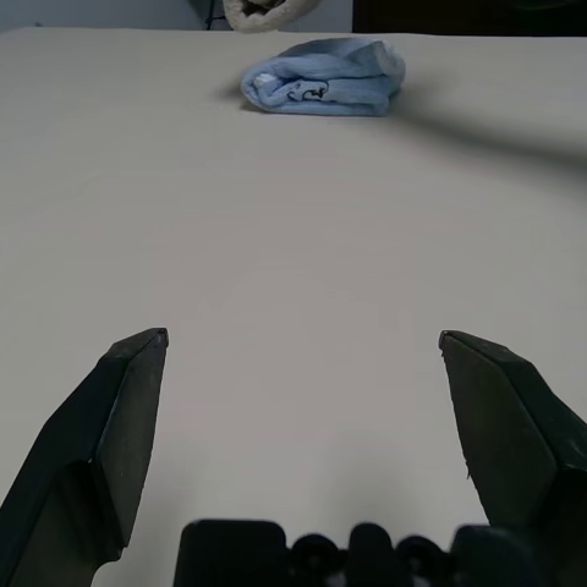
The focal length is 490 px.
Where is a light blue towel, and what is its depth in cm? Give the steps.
Pixel: (322, 76)
Edges: (243, 77), (404, 77)
Span in the image = 404 - 243 = 161 px
Actual span ≈ 16.3 cm
Distance from the camera = focal length · actual span / span in the image = 490 · 16.3 / 161 = 49.6 cm
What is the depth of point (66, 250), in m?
0.336
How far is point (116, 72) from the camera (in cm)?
69.2
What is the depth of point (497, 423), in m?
0.092
